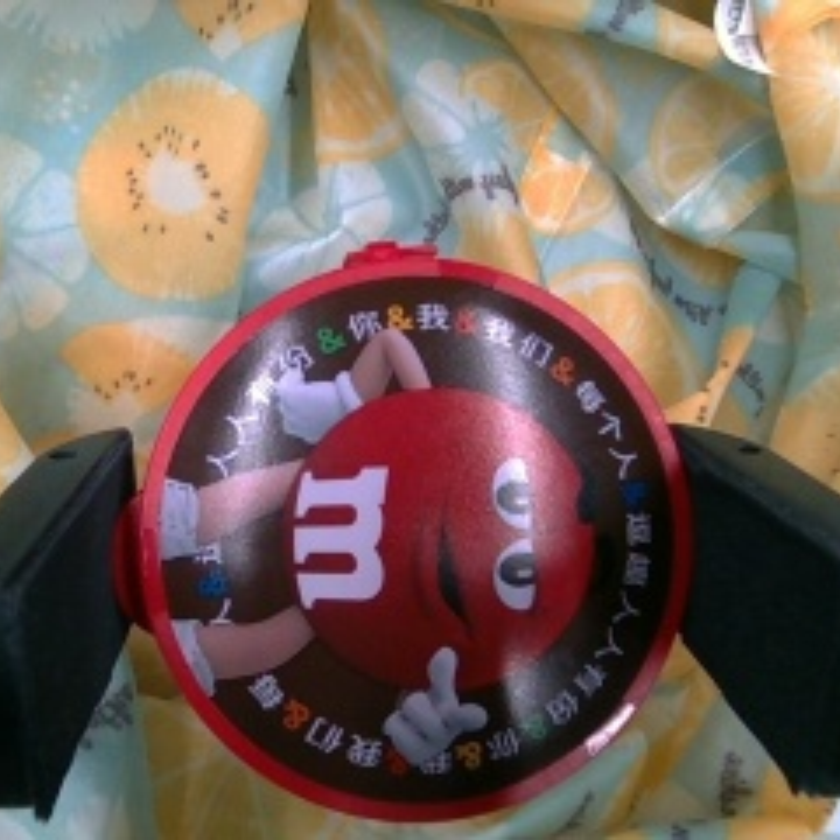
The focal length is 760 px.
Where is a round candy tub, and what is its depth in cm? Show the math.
Pixel: (404, 540)
Edge pixels: (291, 785), (537, 293)
Apparent span = √((537 - 291)² + (785 - 293)²) = 550 px
True span ≈ 6.3 cm
Depth = focal length × true span / apparent span = 760 × 6.3 / 550 = 8.7 cm
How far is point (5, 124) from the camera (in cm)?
15.8
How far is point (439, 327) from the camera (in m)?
0.088
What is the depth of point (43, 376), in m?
0.168
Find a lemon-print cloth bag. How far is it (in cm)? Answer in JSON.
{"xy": [169, 173], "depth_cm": 15.8}
